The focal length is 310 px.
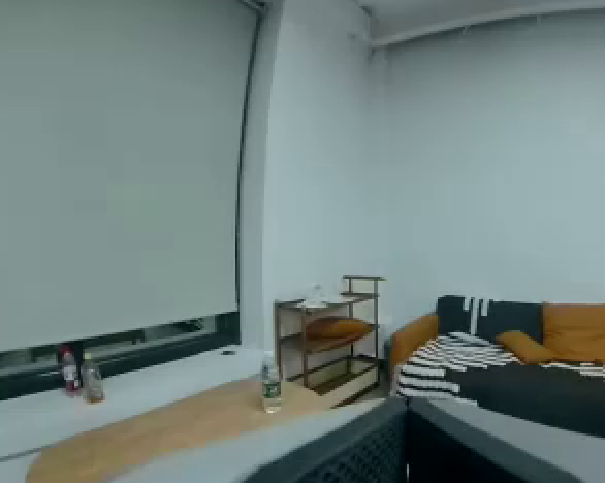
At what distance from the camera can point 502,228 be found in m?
1.846

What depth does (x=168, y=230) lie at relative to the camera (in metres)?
1.691

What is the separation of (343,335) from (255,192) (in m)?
1.036

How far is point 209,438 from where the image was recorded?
3.120 ft

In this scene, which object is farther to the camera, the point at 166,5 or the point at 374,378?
the point at 374,378

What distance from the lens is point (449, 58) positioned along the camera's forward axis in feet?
6.955

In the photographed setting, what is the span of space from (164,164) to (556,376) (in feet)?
7.604

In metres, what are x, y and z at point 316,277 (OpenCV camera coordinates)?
(0.094, 0.250, 2.183)

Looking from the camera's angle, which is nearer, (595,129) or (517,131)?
(595,129)

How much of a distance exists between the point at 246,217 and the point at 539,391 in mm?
1890

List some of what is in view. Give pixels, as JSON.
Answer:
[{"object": "table", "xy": [137, 438]}]

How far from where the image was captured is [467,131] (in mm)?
2022

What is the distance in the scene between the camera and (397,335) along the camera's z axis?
5.597 ft

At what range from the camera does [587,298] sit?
1417 millimetres

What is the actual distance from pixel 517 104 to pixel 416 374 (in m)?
1.981

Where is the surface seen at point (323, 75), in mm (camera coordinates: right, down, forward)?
(97, -1202, 2151)

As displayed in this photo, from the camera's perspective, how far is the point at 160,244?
5.458 ft

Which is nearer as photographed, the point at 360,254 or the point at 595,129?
the point at 595,129
